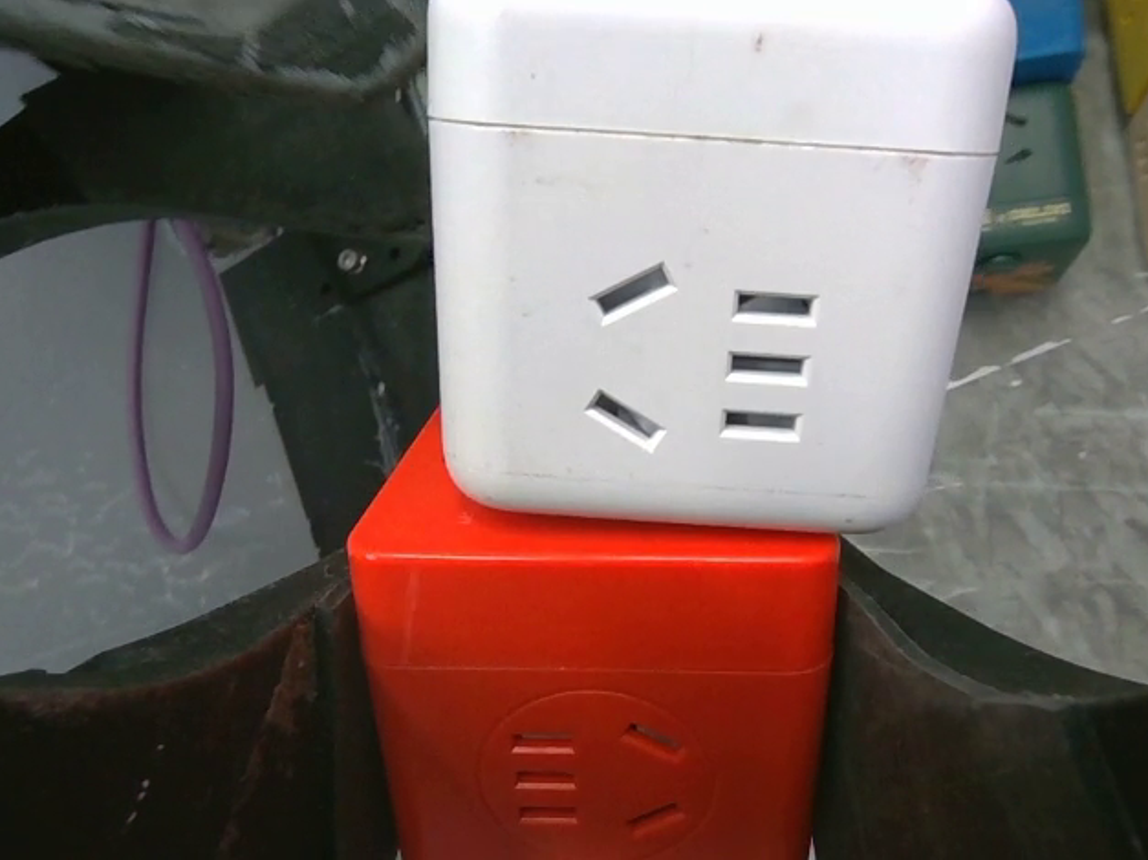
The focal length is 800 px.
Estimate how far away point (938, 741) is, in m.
0.06
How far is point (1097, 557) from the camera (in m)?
0.30
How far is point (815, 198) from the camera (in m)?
0.07
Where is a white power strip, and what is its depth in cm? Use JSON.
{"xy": [713, 141], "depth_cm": 7.4}
